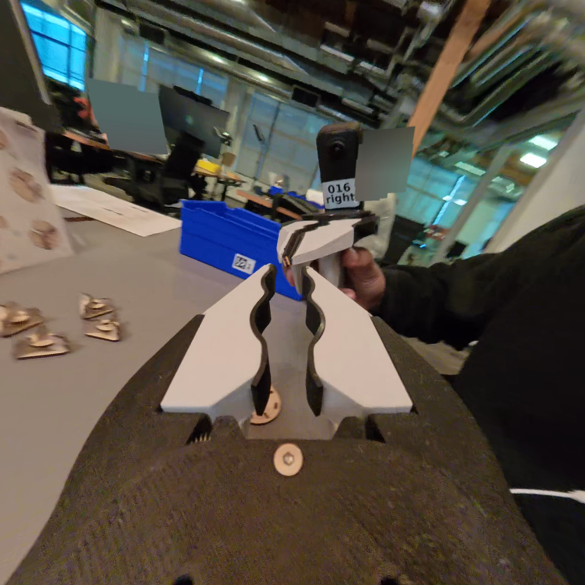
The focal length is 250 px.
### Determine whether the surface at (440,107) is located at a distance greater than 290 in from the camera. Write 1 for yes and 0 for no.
0

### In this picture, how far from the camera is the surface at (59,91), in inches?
70.8 in

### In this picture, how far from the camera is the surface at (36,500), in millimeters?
130 mm

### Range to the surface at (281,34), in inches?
140.6 in

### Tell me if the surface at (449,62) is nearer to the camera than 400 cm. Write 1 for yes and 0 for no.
1

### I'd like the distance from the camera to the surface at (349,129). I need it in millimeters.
227 mm

